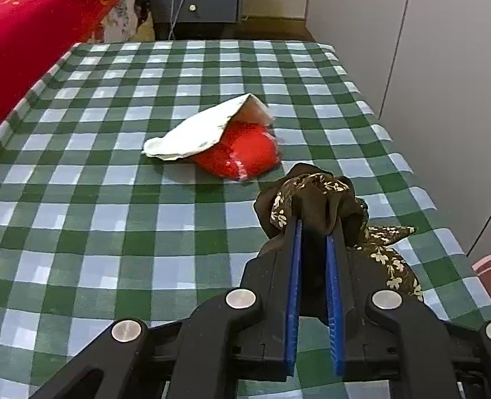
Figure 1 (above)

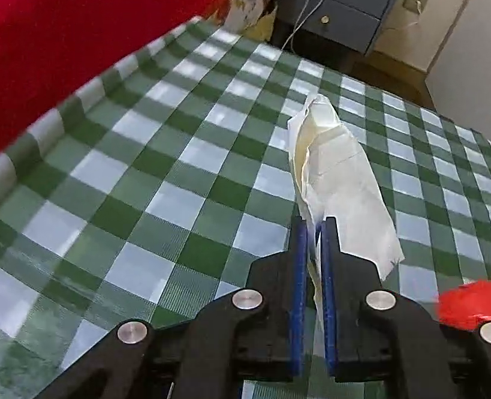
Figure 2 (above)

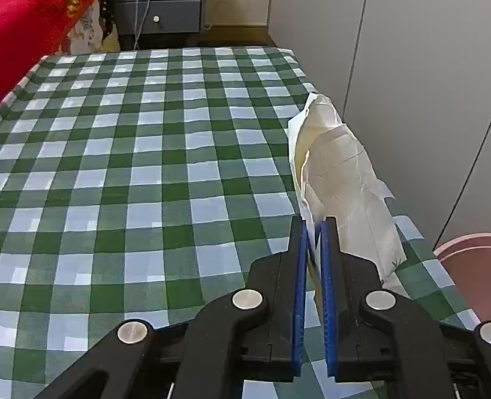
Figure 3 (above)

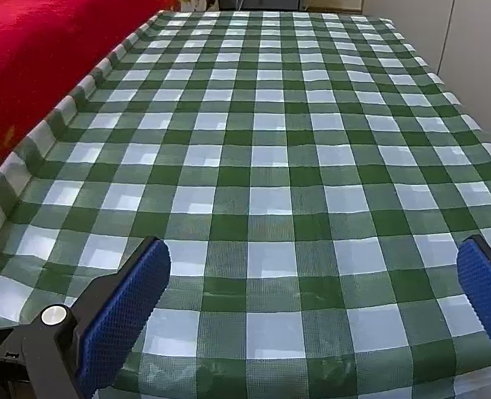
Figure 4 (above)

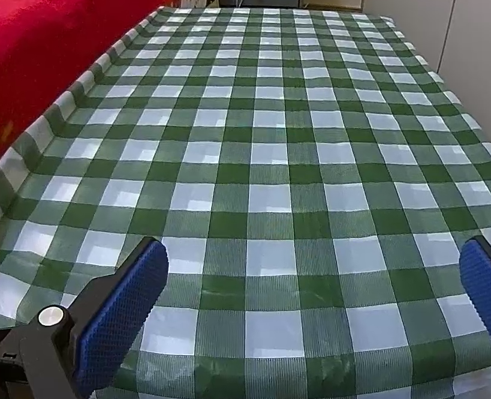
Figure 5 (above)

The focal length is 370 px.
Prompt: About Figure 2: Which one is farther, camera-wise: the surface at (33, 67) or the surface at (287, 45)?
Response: the surface at (287, 45)

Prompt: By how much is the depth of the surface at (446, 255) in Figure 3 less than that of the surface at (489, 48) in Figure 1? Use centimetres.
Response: 8.6 centimetres

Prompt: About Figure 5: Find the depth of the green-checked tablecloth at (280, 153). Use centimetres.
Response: 32.8 centimetres

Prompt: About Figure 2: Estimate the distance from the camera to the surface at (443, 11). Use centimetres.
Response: 115.2 centimetres

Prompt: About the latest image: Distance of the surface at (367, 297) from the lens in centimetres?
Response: 21.7 centimetres

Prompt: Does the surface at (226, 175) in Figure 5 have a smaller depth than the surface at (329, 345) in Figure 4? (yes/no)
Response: no

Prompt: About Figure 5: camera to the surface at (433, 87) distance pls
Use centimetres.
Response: 41.9 centimetres

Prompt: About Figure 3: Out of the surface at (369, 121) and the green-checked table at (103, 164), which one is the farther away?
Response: the surface at (369, 121)

